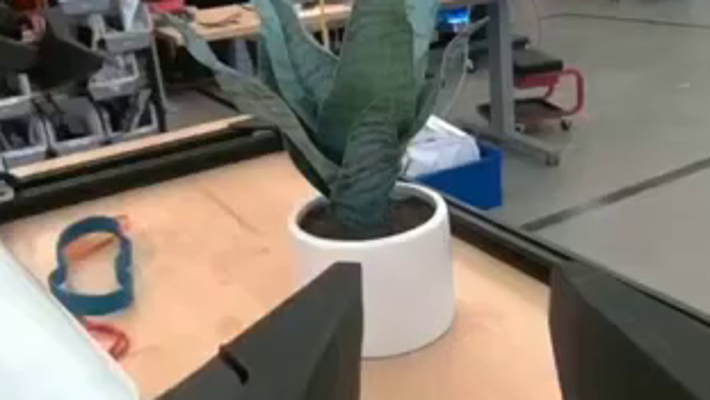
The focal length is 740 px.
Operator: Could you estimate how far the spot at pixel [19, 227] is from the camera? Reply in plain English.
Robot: From where the picture was taken, the spot at pixel [19, 227] is about 67.7 cm away.
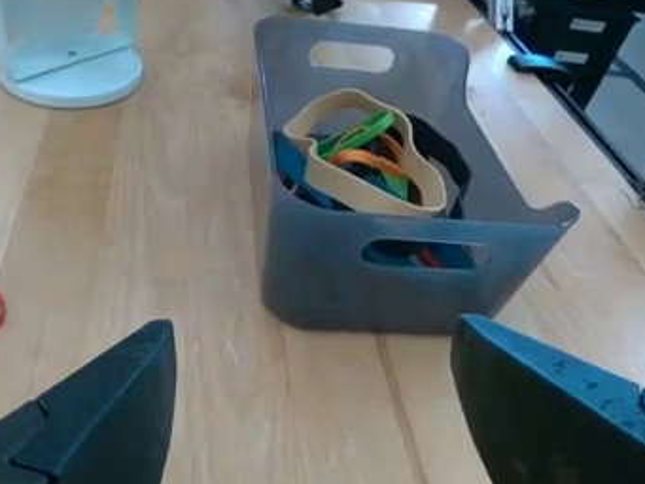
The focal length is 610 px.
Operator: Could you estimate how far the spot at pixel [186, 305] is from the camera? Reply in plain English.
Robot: From where the picture was taken, the spot at pixel [186, 305] is about 30.6 cm away.
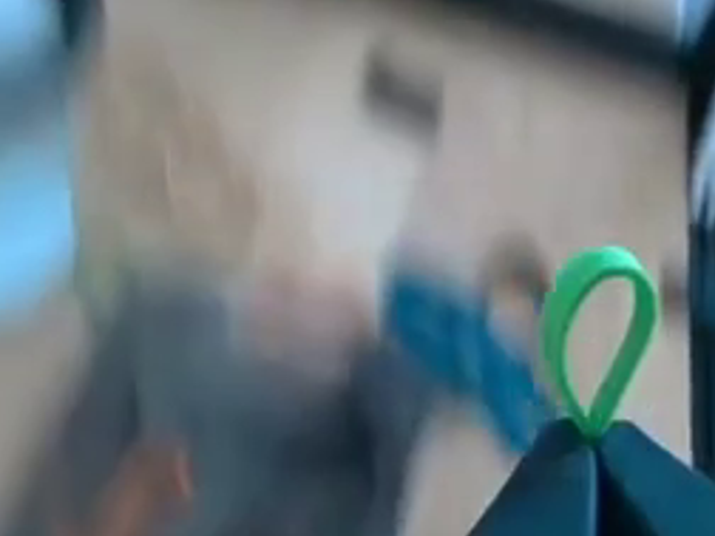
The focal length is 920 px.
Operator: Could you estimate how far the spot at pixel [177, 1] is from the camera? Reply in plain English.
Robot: From where the picture was taken, the spot at pixel [177, 1] is about 65.2 cm away.
